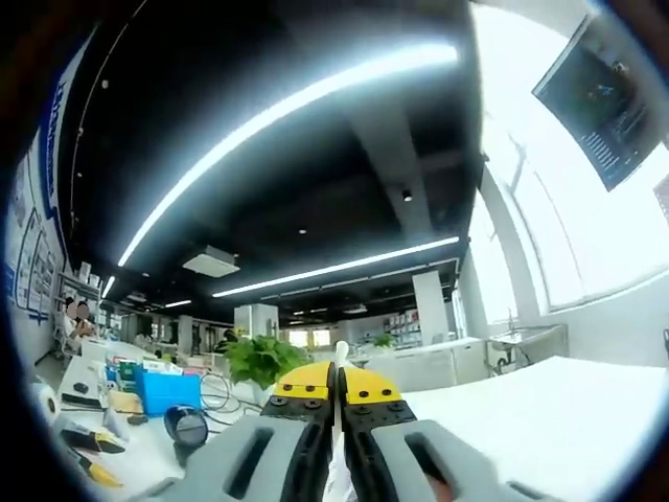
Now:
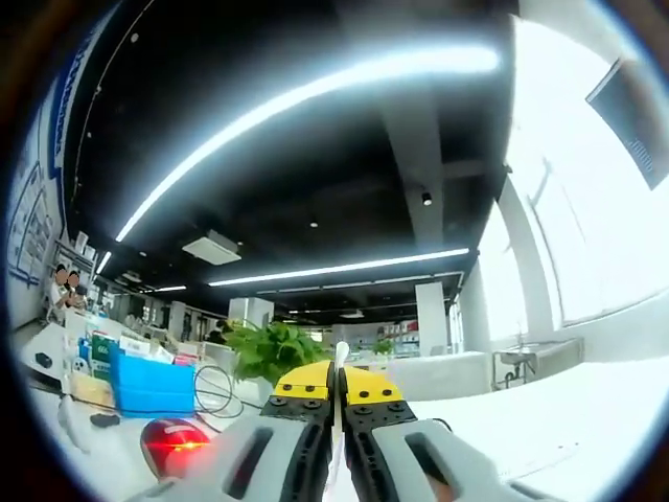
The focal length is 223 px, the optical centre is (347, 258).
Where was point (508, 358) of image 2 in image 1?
[499, 345]
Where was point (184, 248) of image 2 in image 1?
[184, 265]
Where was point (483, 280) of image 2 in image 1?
[475, 267]
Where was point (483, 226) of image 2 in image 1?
[470, 213]
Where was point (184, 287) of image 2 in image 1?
[189, 301]
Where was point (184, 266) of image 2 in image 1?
[187, 281]
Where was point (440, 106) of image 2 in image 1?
[408, 103]
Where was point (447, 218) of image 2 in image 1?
[434, 208]
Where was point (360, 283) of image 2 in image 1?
[357, 280]
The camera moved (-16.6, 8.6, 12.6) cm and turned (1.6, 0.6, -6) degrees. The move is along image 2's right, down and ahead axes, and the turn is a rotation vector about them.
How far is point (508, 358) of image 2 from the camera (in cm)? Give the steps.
In image 1: (499, 345)
Lens distortion: too large to triangulate
Estimated depth ≈ 149.2 cm
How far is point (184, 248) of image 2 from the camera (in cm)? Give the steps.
In image 1: (184, 265)
Lens distortion: too large to triangulate
Estimated depth ≈ 333.7 cm
